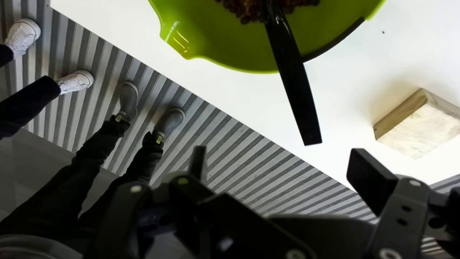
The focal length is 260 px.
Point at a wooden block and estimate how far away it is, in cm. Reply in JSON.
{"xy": [421, 125], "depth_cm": 31.6}
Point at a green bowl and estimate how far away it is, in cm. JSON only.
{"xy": [203, 31], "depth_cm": 25.5}
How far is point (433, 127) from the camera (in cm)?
31.4
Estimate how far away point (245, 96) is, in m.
0.372
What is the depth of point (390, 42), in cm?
28.3
